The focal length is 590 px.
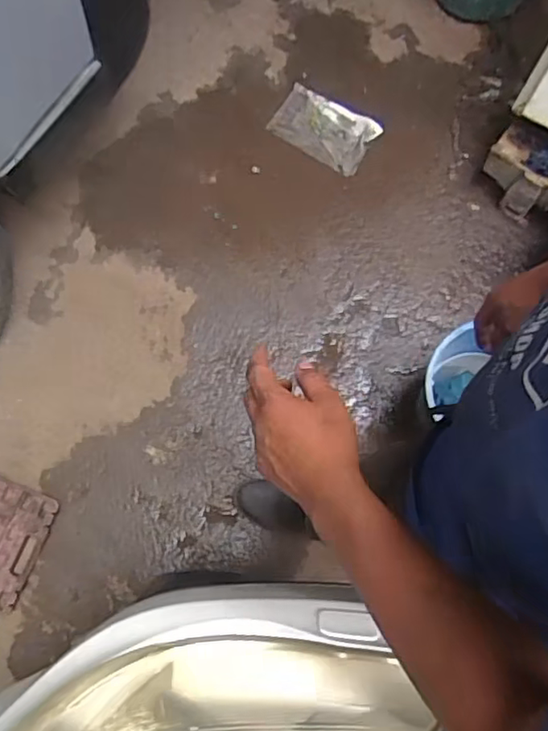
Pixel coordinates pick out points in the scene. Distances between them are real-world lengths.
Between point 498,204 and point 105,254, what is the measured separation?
3.452 ft

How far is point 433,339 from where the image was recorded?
4.958 feet

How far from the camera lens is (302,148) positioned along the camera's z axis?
1682mm

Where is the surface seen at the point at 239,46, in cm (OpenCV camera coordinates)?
(-10.3, -90.3, 178.6)

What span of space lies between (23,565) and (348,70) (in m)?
1.57

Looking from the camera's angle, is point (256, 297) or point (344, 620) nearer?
point (344, 620)

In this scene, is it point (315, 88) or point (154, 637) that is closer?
point (154, 637)

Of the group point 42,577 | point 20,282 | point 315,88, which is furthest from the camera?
point 315,88

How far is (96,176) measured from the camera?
67.63 inches

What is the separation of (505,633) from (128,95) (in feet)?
5.50

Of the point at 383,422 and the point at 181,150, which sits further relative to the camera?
the point at 181,150

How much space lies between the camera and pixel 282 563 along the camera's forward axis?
1.36m

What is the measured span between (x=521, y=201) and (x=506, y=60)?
17.68 inches

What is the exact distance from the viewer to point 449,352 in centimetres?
123.1

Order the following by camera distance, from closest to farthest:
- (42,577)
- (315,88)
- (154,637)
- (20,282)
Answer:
(154,637) → (42,577) → (20,282) → (315,88)

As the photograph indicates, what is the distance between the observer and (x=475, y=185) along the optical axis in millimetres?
1622

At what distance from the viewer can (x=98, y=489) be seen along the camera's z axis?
4.570 ft

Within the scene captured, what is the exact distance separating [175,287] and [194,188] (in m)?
0.28

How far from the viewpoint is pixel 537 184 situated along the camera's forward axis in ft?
4.89

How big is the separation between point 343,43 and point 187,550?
1.46 m

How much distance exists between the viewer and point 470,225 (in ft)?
5.27

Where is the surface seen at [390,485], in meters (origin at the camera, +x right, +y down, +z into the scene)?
(0.268, 0.284, 1.365)

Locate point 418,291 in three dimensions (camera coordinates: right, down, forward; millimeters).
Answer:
(368, -179, 1553)
